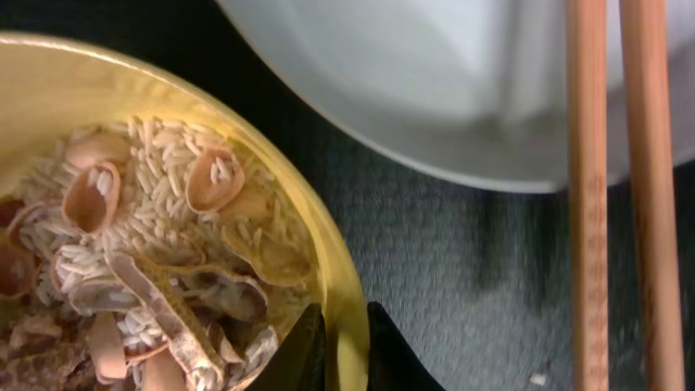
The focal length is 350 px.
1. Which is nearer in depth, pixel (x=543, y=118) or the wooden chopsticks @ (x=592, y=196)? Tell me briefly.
Should be the wooden chopsticks @ (x=592, y=196).
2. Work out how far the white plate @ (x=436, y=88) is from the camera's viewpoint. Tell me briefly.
Close to 11.4 cm.
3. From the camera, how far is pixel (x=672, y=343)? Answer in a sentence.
Pixel (x=672, y=343) sits about 8.8 cm away.
